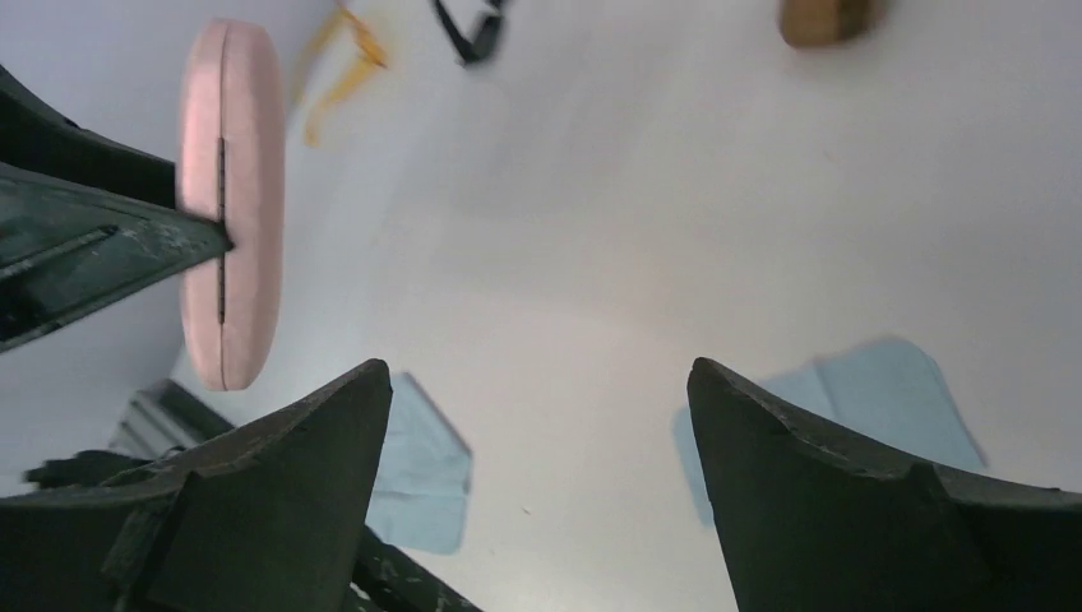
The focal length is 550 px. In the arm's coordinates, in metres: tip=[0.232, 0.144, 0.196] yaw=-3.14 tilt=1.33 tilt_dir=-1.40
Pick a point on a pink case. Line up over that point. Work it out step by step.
Pink case: at (231, 98)
Going straight down, the gripper lands at: (738, 447)
Error right in the picture ~ -0.101 m
Error up in the picture ~ 0.105 m
Picture right, in the arm's axes = (cos(yaw), sin(yaw)) = (cos(-3.14), sin(-3.14)) = (-1.000, -0.002)
Picture up, in the arm's axes = (-sin(yaw), cos(yaw)) = (0.002, -1.000)
Move = error right * picture right + error up * picture up = -0.101 * (-1.000, -0.002) + 0.105 * (0.002, -1.000) = (0.101, -0.105) m
New position = tip + move = (0.232, 0.144) + (0.101, -0.105) = (0.333, 0.039) m
Distance to move = sqrt(0.101**2 + (-0.105)**2) = 0.146 m
Lined up to begin with (within 0.02 m)? 0.146 >= 0.02, so no
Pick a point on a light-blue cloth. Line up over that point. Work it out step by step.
Light-blue cloth: at (415, 519)
Going straight down, the gripper lands at: (738, 447)
Error right in the picture ~ -0.240 m
Error up in the picture ~ -0.036 m
Picture right, in the arm's axes = (cos(yaw), sin(yaw)) = (cos(-3.14), sin(-3.14)) = (-1.000, -0.002)
Picture up, in the arm's axes = (-sin(yaw), cos(yaw)) = (0.002, -1.000)
Move = error right * picture right + error up * picture up = -0.240 * (-1.000, -0.002) + (-0.036) * (0.002, -1.000) = (0.240, 0.036) m
New position = tip + move = (0.232, 0.144) + (0.240, 0.036) = (0.472, 0.180) m
Distance to move = sqrt(0.240**2 + 0.036**2) = 0.243 m
Lined up to begin with (within 0.02 m)? 0.243 >= 0.02, so no
